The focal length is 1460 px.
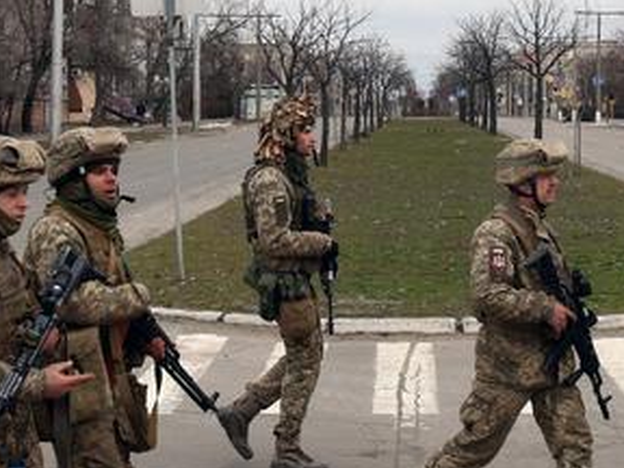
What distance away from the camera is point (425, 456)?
8247 millimetres

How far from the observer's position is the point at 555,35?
58.6 meters

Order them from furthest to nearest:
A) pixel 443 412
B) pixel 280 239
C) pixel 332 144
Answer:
pixel 332 144
pixel 443 412
pixel 280 239

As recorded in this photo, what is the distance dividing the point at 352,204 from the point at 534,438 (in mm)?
17638

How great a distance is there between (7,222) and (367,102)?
70260 millimetres

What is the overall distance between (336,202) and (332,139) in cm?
3841

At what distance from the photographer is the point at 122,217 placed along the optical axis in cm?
2437

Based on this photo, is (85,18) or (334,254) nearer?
(334,254)

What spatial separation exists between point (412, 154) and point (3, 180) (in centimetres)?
4402

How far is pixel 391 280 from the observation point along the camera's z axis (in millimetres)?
15279

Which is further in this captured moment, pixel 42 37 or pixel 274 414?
pixel 42 37

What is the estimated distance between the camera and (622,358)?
11.3m

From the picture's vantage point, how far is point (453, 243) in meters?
19.0

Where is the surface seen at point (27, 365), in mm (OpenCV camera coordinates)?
(-856, 395, 4487)

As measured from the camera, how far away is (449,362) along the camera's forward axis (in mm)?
11189

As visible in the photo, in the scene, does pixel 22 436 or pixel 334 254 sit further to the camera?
pixel 334 254

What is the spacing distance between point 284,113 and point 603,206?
18.3 meters

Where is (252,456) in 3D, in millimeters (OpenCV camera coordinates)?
(-323, 1214, 8058)

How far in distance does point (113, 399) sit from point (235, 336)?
292 inches

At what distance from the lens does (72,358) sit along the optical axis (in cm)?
504

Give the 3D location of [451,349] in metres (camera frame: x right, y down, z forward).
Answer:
(1.13, 0.93, 11.74)

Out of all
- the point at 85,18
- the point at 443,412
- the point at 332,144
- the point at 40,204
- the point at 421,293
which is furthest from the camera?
the point at 85,18

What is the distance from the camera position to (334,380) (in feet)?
34.8
